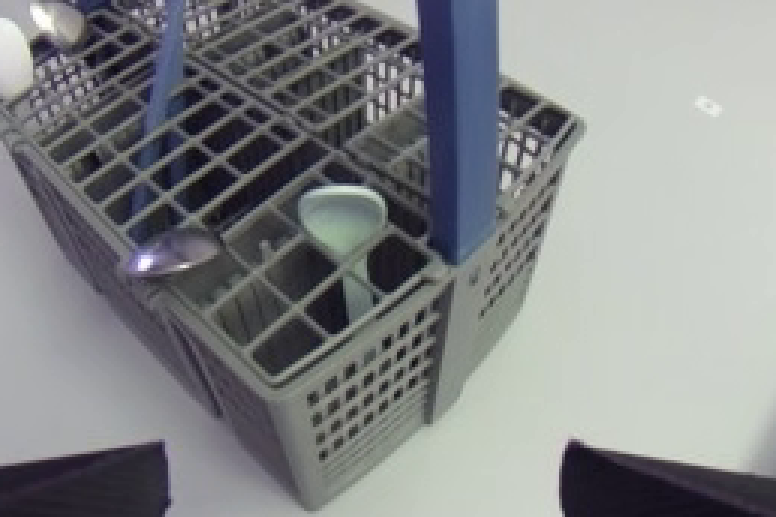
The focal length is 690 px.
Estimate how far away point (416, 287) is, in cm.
19.5
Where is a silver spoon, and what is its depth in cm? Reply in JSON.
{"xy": [160, 253], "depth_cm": 18.3}
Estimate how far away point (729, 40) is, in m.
0.47
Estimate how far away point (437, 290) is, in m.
0.20
